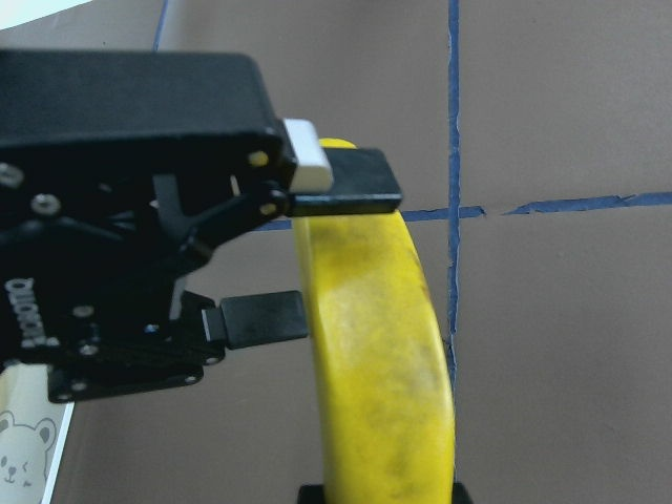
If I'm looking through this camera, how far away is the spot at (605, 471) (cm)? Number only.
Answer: 31.9
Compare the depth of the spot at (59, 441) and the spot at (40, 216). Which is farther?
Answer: spot at (59, 441)
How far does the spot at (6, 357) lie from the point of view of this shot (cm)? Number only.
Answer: 13.5
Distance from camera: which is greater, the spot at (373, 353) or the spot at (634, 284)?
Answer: spot at (634, 284)
